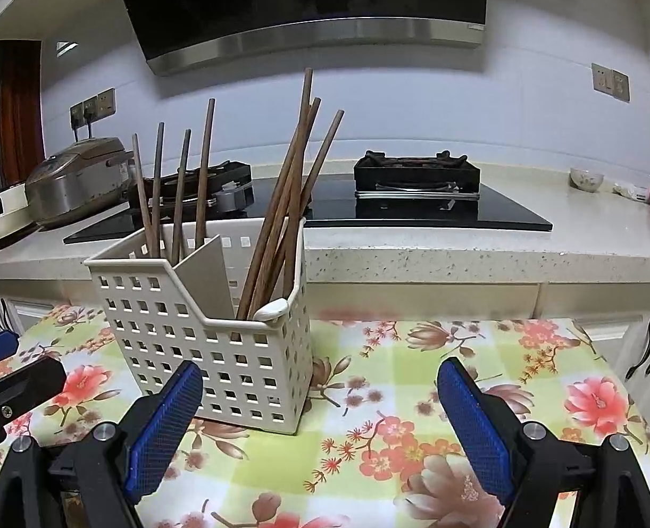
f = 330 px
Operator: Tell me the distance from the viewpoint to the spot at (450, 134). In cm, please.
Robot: Around 80.2 cm.
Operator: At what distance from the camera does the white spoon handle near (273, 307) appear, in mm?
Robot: Around 176 mm.
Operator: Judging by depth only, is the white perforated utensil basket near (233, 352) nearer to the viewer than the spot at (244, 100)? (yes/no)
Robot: Yes.
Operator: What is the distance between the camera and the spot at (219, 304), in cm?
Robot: Around 25.1 cm.
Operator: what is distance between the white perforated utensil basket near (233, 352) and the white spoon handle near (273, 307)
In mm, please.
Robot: Around 49 mm.
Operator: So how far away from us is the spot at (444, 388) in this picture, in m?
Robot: Around 0.108 m.
